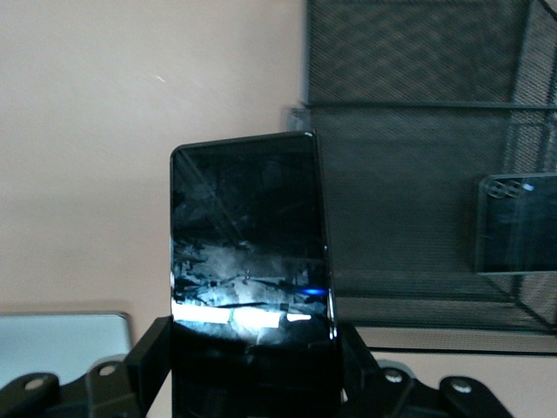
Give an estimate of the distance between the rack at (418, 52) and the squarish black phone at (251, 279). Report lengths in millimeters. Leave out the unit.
346
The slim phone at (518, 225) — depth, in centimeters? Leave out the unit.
26.8
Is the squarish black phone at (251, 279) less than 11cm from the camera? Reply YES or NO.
NO
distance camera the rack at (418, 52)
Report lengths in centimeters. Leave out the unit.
37.4
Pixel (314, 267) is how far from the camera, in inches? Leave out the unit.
6.0
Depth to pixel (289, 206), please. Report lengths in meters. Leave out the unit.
0.157
